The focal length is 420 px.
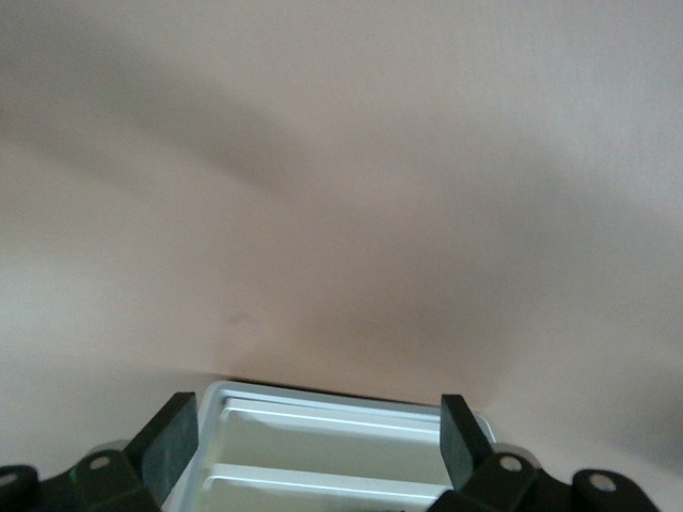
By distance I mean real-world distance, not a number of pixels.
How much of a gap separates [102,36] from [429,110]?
0.677 feet

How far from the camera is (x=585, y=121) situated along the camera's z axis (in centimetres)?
27.5

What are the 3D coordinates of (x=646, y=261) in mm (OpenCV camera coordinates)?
(247, 1, 336)

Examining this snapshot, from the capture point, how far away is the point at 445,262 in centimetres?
33.6

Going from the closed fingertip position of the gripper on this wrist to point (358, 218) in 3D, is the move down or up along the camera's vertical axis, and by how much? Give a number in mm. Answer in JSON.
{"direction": "up", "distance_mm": 94}

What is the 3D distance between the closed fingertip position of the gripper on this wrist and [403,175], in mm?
188

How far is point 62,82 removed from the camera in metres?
0.262

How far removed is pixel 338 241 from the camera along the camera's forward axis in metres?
0.325

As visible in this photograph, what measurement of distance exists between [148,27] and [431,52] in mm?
171

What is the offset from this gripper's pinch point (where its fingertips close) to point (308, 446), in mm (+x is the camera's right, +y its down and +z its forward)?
(-25, 118, 236)

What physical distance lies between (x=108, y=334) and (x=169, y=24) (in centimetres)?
27.2

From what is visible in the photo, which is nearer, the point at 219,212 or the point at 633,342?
the point at 219,212

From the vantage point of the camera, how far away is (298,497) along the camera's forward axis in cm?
35.5

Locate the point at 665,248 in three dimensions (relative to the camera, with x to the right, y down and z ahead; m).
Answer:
(0.257, -0.010, 0.329)

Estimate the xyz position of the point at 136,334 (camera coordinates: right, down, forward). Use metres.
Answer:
(-0.191, 0.068, 0.377)

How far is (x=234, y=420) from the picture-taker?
388mm

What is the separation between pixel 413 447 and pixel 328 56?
0.374 metres

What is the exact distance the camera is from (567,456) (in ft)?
1.591

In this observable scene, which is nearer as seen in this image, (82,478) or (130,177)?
(82,478)

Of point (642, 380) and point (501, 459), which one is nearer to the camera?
point (501, 459)

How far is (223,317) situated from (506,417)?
0.316 metres

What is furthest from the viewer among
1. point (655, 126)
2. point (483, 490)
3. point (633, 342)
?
point (633, 342)

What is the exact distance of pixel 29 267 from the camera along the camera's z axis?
0.337 metres

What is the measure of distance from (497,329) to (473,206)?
0.130m

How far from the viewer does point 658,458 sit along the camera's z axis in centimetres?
48.7

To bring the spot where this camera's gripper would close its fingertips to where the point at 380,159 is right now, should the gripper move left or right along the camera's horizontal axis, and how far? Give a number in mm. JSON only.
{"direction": "right", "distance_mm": 35}

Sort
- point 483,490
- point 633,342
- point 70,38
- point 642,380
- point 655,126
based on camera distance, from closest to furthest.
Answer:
point 483,490 < point 70,38 < point 655,126 < point 633,342 < point 642,380
